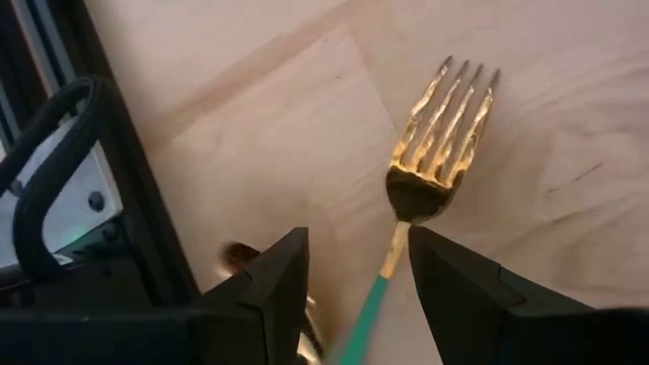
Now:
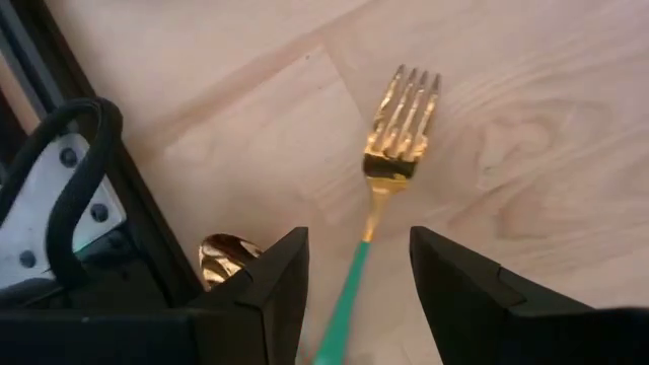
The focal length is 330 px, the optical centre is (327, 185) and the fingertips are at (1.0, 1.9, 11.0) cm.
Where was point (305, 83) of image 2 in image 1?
[321, 71]
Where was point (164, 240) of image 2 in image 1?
[162, 238]
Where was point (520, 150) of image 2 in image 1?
[601, 168]
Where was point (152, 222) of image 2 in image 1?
[151, 216]
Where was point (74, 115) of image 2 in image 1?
[80, 94]
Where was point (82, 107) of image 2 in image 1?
[82, 87]
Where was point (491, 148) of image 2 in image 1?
[558, 163]
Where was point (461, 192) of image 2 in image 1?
[512, 217]
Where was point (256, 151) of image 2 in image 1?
[265, 146]
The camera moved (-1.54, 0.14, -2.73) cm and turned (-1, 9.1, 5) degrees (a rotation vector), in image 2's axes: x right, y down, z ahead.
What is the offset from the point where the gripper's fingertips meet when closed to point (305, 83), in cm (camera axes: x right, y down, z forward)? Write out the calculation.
Same point in image 1: (321, 71)
Lens distortion: small
Corrected for the turn = (321, 71) rotated by (1, -9.1, -5) degrees = (257, 66)
Parallax in x = 257 - 305 = -48 px
Pixels from centre = 257 - 327 = -70 px
Depth = (focal length * move right - pixels from centre * move ahead) / parallax = (330 * (-1.54) - (-70) * (-2.73)) / (-48) = (-508.2 - 191.1) / (-48) = -699.3 / (-48) = 14.6 cm
Right of the camera = (x - centre x) * depth / focal length = (305 - 327) * 14.6 / 330 = -1.0 cm
Down from the camera = (y - centre y) * depth / focal length = (83 - 185) * 14.6 / 330 = -4.5 cm
From the fingertips = (right, down, depth) - fingertips = (-1.0, -4.5, 14.6) - (1.0, 1.9, 11.0) = (-2.0, -6.4, 3.6) cm
Between the fingers? no
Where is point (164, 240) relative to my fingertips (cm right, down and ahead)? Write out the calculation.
Same point in image 1: (162, 238)
Lens distortion: small
Corrected for the turn = (162, 238) rotated by (1, -9.1, -5) degrees = (97, 255)
Parallax in x = 97 - 164 = -67 px
Pixels from centre = 97 - 327 = -230 px
Depth = (focal length * move right - pixels from centre * move ahead) / parallax = (330 * (-1.54) - (-230) * (-2.73)) / (-67) = (-508.2 - 627.9) / (-67) = -1136.1 / (-67) = 17.0 cm
Right of the camera = (x - centre x) * depth / focal length = (164 - 327) * 17.0 / 330 = -8.4 cm
Down from the camera = (y - centre y) * depth / focal length = (240 - 185) * 17.0 / 330 = 2.8 cm
From the fingertips = (right, down, depth) - fingertips = (-8.4, 2.8, 17.0) - (1.0, 1.9, 11.0) = (-9.4, 0.9, 6.0) cm
Between the fingers? no
